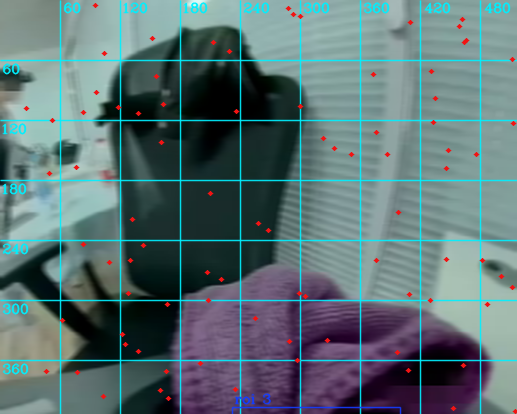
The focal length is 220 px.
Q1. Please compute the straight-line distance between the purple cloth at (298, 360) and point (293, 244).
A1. 582 mm

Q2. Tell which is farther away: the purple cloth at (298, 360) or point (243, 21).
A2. point (243, 21)

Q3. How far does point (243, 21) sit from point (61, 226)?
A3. 789 mm

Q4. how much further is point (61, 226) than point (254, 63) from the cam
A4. 178 mm

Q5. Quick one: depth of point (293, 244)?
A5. 633 mm

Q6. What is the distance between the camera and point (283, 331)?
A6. 63 mm

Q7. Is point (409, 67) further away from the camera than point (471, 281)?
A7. yes

